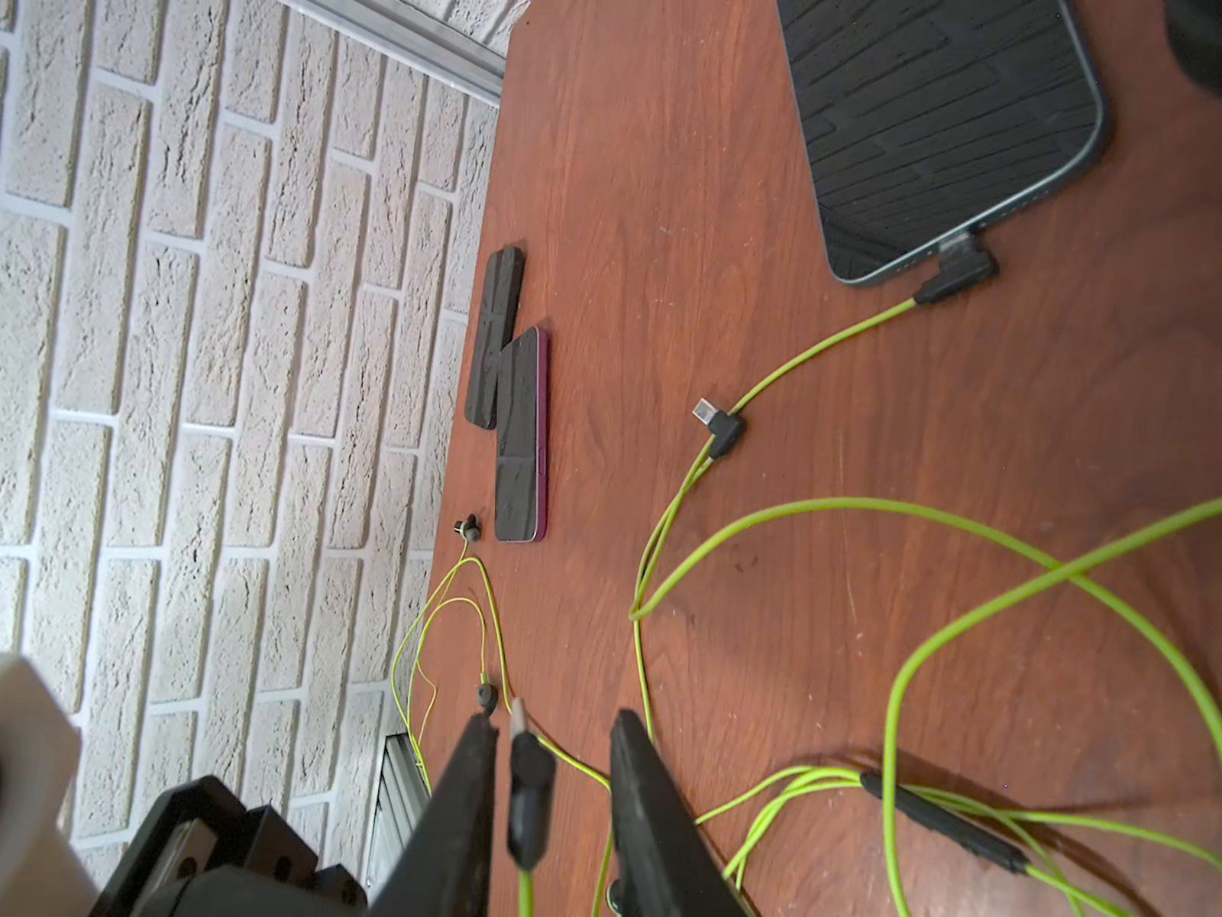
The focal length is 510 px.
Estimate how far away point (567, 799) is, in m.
0.281
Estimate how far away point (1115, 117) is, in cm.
12.4
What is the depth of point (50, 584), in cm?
45.1
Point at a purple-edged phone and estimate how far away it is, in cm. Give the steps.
Pixel: (522, 488)
Edges: (521, 542), (522, 334)
Span in the image = sqrt((522 - 521)^2 + (542 - 334)^2) = 208 px
Physical span: about 14.5 cm
Depth = focal length * physical span / span in the image = 510 * 14.5 / 208 = 35.6 cm
